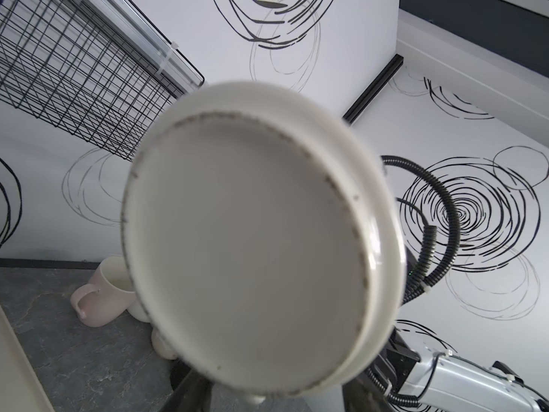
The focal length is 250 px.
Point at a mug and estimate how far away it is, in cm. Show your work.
Location: (100, 300)
Endpoints: (91, 276), (121, 313)
Span in the image = √((121 - 91)² + (313 - 276)²) = 48 px
True span ≈ 7.8 cm
Distance from the camera = focal length × true span / span in the image = 250 × 7.8 / 48 = 40.6 cm
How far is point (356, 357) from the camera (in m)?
0.060
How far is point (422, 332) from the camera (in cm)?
70.5
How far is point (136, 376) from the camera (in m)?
0.438
